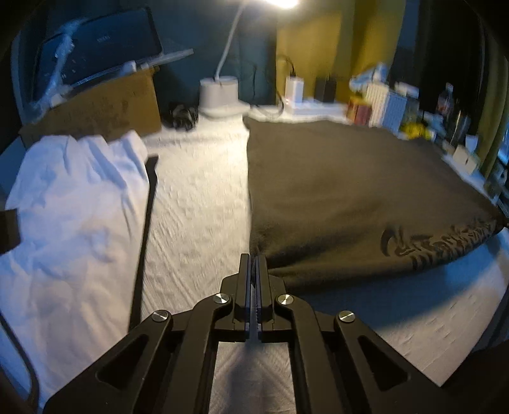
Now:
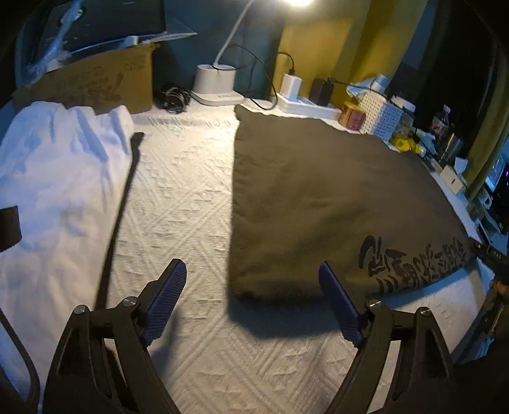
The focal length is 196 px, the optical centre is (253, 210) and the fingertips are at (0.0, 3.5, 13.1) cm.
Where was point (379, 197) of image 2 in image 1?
[396, 190]
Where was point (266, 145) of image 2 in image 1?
[279, 152]
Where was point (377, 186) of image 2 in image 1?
[392, 179]
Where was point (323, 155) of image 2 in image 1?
[335, 154]
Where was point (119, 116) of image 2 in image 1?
[131, 142]
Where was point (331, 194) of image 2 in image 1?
[346, 190]
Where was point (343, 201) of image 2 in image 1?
[359, 195]
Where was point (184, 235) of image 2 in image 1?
[209, 251]
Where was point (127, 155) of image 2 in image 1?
[144, 179]
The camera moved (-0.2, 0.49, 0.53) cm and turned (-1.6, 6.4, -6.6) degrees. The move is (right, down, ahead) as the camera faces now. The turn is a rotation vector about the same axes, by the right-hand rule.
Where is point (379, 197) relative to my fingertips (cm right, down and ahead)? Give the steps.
In image 1: (396, 190)
Lens distortion: too large to triangulate
Depth ≈ 23.3 cm
Right of the camera ≈ 17.7 cm
Down from the camera ≈ -1.8 cm
Offset = (right, down, depth) − fingertips = (17.7, -1.8, 23.3) − (0.0, 3.5, 13.1) = (17.7, -5.3, 10.2) cm
Would the fingertips close on that exact spot? no
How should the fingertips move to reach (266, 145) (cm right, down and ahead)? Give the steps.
In image 1: (279, 152)
Lens distortion: small
Without the rotation = (279, 152) rotated by (1.6, -6.4, 6.6) degrees = (264, 149)
Shift in y = 149 − 145 = 4 px, too small to triangulate
Depth ≈ 25.6 cm
Right of the camera ≈ 1.8 cm
Down from the camera ≈ -8.8 cm
Offset = (right, down, depth) − fingertips = (1.8, -8.8, 25.6) − (0.0, 3.5, 13.1) = (1.8, -12.3, 12.5) cm
Would the fingertips close on that exact spot? no
